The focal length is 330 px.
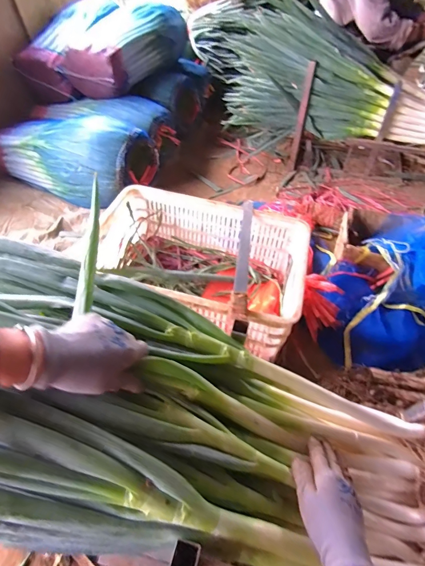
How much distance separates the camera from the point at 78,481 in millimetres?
333

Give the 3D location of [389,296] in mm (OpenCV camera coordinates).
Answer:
(488, 39, 920)

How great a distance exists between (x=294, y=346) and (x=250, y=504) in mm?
591

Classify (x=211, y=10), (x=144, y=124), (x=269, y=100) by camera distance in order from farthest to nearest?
(x=211, y=10) → (x=269, y=100) → (x=144, y=124)

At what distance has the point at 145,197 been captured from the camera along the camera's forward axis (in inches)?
36.70

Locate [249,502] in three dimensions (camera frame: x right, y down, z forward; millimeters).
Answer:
(44, 263, 399)

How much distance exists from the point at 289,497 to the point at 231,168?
4.551ft

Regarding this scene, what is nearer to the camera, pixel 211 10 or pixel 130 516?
pixel 130 516

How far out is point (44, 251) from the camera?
49.0cm

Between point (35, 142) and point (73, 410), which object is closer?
point (73, 410)

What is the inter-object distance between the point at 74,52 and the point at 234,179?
30.55 inches

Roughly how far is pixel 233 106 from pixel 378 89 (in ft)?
2.010

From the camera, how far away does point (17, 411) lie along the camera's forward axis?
336 mm

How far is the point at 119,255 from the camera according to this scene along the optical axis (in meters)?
0.937

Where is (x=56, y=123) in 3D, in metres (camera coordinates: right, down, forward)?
(-0.543, -0.557, 1.166)

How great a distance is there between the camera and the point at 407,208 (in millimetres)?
1397

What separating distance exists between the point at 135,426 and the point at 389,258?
829mm

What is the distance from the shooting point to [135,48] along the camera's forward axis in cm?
134.5

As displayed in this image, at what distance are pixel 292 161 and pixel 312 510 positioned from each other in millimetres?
1480

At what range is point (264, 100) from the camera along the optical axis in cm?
146.9

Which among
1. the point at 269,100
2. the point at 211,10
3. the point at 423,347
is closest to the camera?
the point at 423,347

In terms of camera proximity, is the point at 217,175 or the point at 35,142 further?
the point at 217,175

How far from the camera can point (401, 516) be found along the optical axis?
479 millimetres
